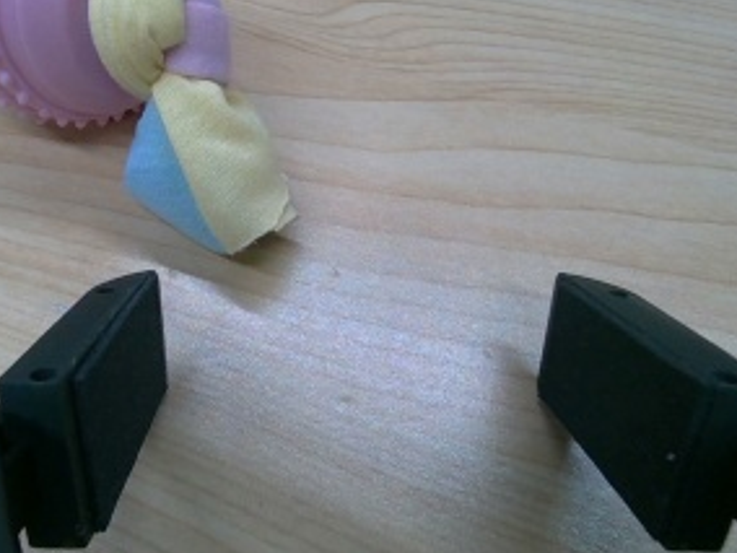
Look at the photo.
(1) Give me the range from the camera to the surface at x=63, y=185. Answer in a sentence.
Solution: From the look of it, the surface at x=63, y=185 is 119 millimeters from the camera.
(2) For this image, determine the depth of the surface at x=426, y=463. Answer in a sentence.
Solution: From where the picture was taken, the surface at x=426, y=463 is about 97 millimeters away.
(3) What's the distance to the surface at x=481, y=346 from the camera position? Tell me briefly.
Solution: The scene depth at the surface at x=481, y=346 is 109 millimeters.
(4) From where this photo was taken, how far away is the surface at x=76, y=112? Answer in a sentence.
Solution: The z-distance from the camera to the surface at x=76, y=112 is 108 millimeters.
(5) Give the 3D distance separating the surface at x=481, y=346 and the surface at x=63, y=185. Answer in a sentence.
Solution: The direct distance between the surface at x=481, y=346 and the surface at x=63, y=185 works out to 95 millimeters.
(6) How far does the camera sit from the surface at x=92, y=193? Answer in a sentence.
Solution: Looking through the camera, the surface at x=92, y=193 is about 119 millimeters away.
